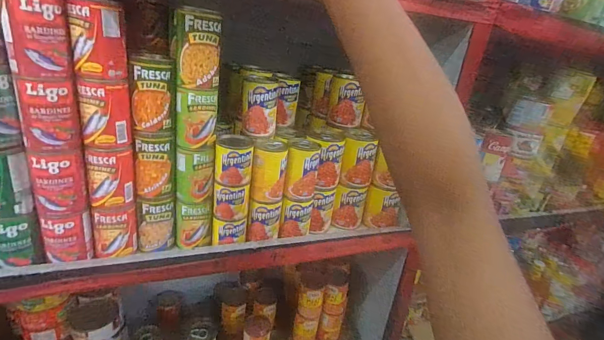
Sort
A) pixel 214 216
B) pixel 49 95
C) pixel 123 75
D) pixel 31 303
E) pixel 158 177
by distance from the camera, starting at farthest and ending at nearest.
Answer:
1. pixel 31 303
2. pixel 214 216
3. pixel 158 177
4. pixel 123 75
5. pixel 49 95

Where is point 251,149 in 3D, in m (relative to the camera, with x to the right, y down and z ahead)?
(-0.071, -0.030, 0.470)

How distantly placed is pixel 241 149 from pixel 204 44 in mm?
140

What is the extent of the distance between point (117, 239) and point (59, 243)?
2.46 inches

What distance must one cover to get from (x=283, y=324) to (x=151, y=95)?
703mm

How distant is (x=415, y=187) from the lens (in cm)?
25.8

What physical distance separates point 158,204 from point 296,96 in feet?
0.931

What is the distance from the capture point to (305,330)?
2.278 ft

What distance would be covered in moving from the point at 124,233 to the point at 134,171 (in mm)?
86

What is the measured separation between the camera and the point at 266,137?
1.699 feet

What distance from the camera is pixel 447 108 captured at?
23.1 cm

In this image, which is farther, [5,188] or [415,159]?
[5,188]

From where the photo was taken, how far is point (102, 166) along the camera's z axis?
0.403 m

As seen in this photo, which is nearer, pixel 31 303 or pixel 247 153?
pixel 247 153

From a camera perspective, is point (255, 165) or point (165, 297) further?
point (165, 297)

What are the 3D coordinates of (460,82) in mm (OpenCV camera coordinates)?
(259, -143, 542)

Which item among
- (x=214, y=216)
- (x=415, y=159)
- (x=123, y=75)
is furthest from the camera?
(x=214, y=216)

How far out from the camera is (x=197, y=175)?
457 millimetres

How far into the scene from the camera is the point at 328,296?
0.689 meters

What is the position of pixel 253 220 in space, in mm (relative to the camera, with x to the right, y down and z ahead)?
(-76, 78, 518)

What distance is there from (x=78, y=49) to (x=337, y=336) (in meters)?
0.705

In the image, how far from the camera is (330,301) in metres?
0.696

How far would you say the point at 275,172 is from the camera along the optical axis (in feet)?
1.593
